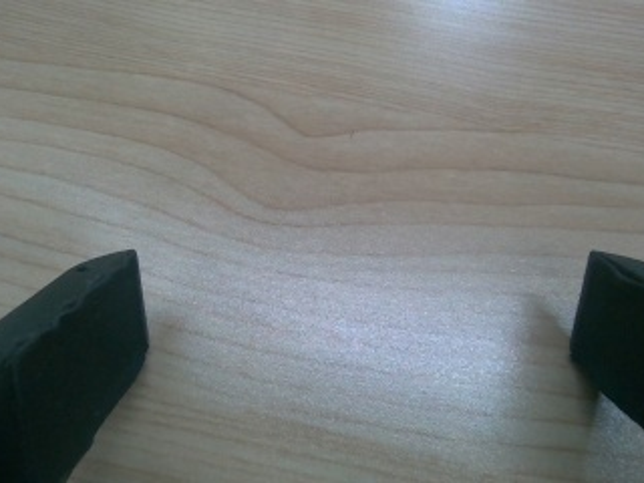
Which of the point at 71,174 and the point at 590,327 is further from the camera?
the point at 71,174

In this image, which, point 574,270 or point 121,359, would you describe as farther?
point 574,270

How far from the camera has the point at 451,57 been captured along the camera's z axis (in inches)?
5.36

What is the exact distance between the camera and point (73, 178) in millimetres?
117

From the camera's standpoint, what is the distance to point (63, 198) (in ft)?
0.375

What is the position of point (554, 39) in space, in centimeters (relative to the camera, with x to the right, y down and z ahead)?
(7.5, -6.5, 14.0)

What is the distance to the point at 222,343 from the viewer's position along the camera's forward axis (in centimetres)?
9.8

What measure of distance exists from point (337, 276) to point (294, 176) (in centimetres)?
3.1

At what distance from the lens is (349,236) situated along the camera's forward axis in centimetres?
10.9

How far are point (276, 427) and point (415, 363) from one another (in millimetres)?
33

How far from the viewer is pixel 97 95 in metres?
0.129

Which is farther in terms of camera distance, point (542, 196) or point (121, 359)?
point (542, 196)

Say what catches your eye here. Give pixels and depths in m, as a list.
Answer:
- table (327, 151): 0.121 m

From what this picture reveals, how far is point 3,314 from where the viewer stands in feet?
0.331

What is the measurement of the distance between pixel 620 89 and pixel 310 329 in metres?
0.117

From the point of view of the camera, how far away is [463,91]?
0.426ft

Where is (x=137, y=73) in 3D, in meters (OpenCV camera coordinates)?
(-0.056, -0.052, 0.133)
